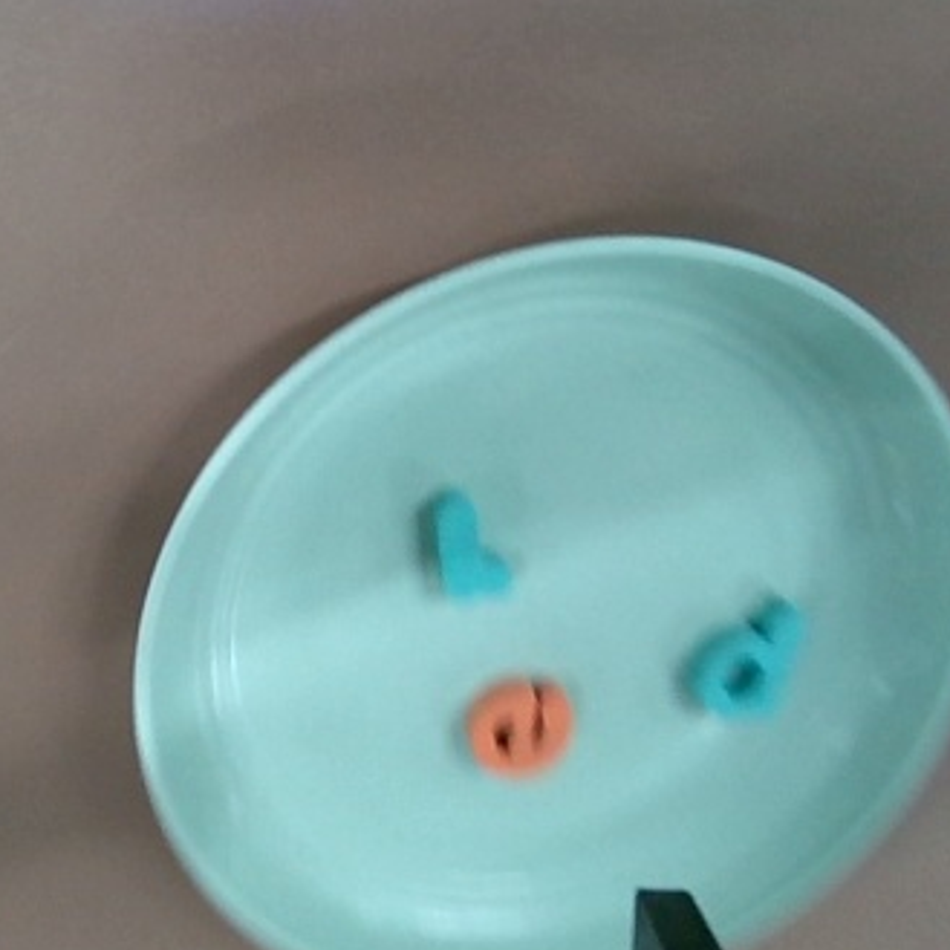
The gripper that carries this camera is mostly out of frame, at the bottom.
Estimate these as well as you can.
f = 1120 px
fingertips → the green plate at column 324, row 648: 10.5 cm
